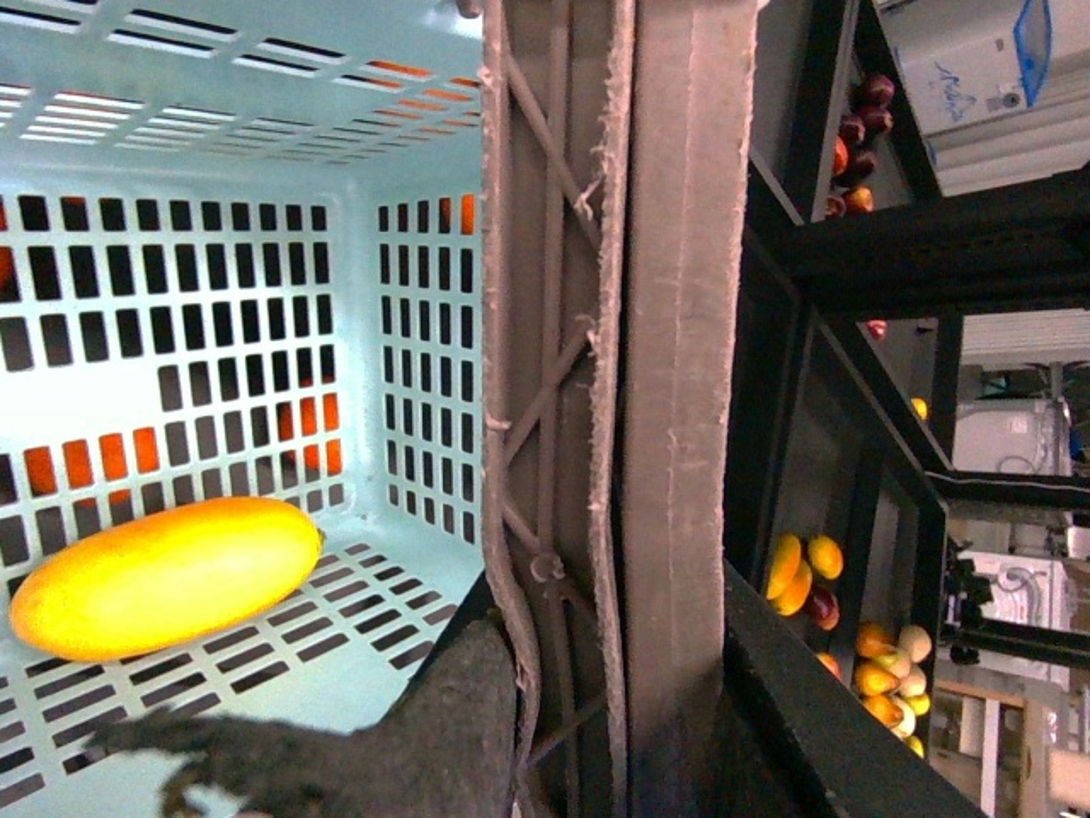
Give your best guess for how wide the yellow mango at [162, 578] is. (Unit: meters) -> 0.057 meters.
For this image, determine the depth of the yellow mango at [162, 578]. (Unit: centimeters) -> 28.1 centimeters.
